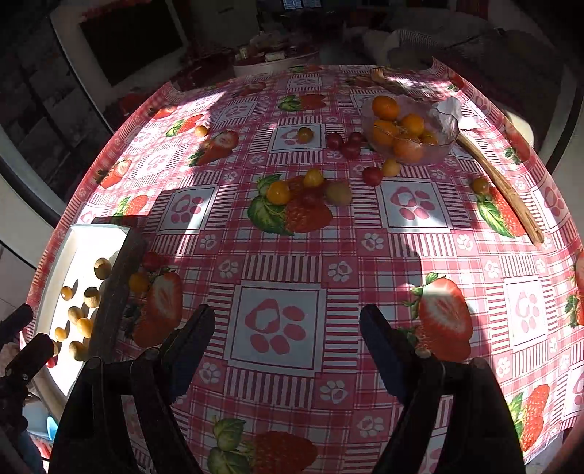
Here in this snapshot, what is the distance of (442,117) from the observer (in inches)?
7.89

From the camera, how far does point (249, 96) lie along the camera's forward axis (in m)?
0.394

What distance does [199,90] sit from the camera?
0.508 metres

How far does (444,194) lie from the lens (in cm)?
19.4

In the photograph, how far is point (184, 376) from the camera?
0.222ft

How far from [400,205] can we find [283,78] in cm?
44.5

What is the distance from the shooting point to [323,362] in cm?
14.5

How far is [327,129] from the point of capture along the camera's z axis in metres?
0.280

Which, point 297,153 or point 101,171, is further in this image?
point 101,171

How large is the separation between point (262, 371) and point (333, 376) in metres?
0.053

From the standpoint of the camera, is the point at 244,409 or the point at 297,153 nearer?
the point at 244,409

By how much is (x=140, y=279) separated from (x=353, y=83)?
509 millimetres

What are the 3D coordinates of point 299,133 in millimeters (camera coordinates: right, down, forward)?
(17, -147, 259)

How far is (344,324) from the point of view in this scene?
0.156 meters

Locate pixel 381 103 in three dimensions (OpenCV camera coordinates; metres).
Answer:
(0.118, -0.180, 0.216)

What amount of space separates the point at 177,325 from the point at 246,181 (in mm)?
174

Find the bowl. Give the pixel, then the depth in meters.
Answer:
[439, 148], 0.172 meters

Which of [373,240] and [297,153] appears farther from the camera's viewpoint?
[297,153]
